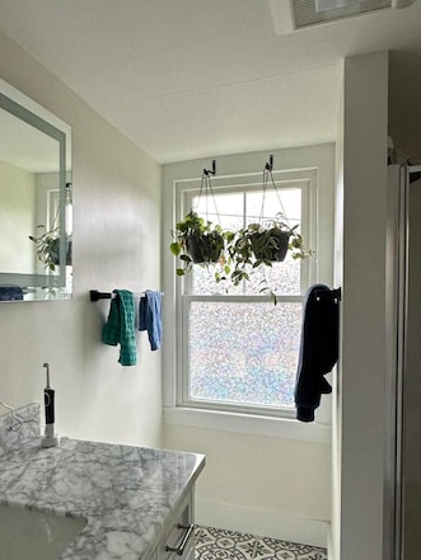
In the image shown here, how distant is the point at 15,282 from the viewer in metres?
1.37

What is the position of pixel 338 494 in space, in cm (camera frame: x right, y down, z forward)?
(47, 82, 176)

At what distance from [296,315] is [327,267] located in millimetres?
329

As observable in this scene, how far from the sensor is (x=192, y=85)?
6.16 feet

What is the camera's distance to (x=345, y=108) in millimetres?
1728

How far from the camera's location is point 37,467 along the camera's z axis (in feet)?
4.06

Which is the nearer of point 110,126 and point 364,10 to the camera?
point 364,10

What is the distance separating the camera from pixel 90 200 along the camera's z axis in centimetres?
196

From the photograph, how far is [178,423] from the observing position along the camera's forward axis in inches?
113

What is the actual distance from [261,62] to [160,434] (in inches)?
86.2

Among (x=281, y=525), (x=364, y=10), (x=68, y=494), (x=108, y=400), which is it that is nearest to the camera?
(x=68, y=494)

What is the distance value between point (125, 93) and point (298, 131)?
0.99m

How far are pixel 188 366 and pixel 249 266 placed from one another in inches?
30.2

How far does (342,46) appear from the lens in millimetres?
1656

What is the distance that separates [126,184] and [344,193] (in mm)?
1130

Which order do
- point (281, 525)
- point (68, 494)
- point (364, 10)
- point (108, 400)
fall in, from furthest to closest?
point (281, 525) → point (108, 400) → point (364, 10) → point (68, 494)

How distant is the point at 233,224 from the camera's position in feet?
9.59

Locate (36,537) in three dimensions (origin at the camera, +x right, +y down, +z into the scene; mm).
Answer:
(-414, 614, 994)

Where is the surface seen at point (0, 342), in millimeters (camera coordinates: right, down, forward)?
(-677, 201, 1365)

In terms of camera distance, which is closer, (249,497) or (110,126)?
(110,126)

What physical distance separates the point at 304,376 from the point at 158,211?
1.45 m

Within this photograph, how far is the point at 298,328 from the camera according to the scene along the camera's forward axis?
9.15 ft

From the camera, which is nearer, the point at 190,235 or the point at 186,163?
the point at 190,235
